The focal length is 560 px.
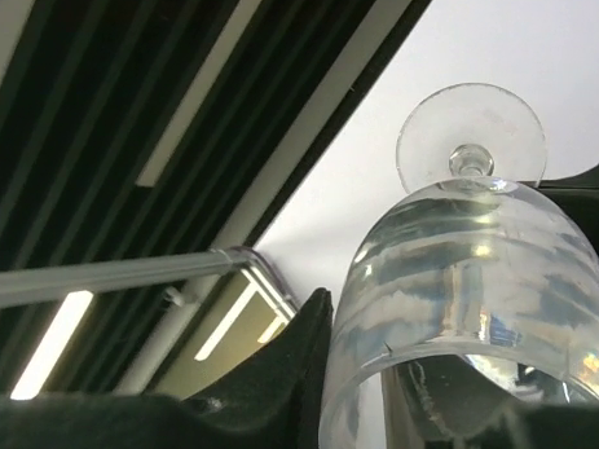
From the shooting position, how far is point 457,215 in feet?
0.433

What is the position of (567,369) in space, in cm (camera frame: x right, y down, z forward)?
(5.3, 2.9, 10.5)

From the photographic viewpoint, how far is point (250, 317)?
339.5cm

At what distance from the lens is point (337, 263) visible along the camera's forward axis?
0.962m

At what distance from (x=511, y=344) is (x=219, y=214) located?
2969 mm

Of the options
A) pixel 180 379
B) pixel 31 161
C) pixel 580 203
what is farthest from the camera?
pixel 180 379

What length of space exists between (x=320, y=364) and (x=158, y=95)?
2290 mm

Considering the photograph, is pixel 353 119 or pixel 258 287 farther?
pixel 258 287

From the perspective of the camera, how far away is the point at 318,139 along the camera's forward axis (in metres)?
2.772

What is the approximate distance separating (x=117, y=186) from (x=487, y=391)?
250.9 centimetres

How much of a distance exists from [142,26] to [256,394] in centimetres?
208.2

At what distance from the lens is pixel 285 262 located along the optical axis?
1034mm

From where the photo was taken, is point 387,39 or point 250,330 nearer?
point 387,39

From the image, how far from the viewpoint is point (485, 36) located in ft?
2.563

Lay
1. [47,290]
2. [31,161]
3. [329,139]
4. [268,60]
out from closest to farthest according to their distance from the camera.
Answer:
1. [47,290]
2. [31,161]
3. [268,60]
4. [329,139]

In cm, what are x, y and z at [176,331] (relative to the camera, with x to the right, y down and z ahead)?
(-71.4, 63.5, 338.3)

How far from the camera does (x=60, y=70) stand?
1891 millimetres

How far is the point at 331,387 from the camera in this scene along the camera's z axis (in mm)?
110

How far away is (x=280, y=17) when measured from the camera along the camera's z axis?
2.262 m

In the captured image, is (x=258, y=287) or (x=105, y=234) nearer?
(x=258, y=287)

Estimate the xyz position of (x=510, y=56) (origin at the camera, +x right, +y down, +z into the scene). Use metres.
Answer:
(0.296, -0.236, 0.759)

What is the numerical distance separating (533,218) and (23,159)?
7.114 ft

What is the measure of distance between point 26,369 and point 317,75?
2096 mm
